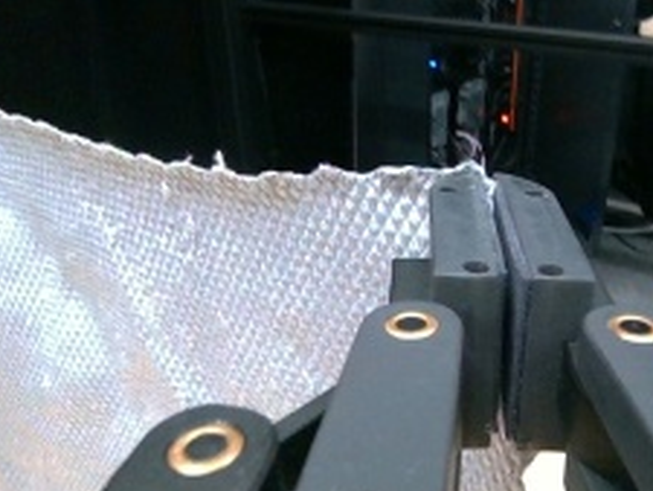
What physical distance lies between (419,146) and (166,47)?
638mm

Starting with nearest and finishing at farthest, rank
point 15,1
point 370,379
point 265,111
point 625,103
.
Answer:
point 370,379 < point 15,1 < point 265,111 < point 625,103

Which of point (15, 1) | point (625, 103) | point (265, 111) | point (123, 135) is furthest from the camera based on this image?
point (625, 103)

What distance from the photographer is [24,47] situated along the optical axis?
4.092 feet

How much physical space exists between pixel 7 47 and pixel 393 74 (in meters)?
0.82

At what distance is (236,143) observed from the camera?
5.175ft

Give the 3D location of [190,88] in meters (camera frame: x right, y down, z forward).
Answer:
(-0.314, -0.373, 1.544)

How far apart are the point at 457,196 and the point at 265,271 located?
0.07 m

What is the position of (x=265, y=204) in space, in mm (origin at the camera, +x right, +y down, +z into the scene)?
(-13, -10, 150)

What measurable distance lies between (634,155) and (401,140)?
758mm

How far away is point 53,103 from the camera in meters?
1.31

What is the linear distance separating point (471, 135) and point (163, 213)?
1.77m

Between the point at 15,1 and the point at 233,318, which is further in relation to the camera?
the point at 15,1

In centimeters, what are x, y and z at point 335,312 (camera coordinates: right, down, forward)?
(0.3, 1.5, 14.7)

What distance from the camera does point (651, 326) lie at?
0.07m

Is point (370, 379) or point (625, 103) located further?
point (625, 103)

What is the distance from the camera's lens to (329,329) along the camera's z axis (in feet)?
0.49

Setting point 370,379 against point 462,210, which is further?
point 462,210

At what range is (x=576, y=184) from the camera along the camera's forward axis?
1.59m

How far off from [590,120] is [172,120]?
1.01 meters

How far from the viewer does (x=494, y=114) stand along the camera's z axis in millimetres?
1932

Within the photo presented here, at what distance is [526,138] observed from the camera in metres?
1.96

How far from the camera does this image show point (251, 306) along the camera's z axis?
0.17m
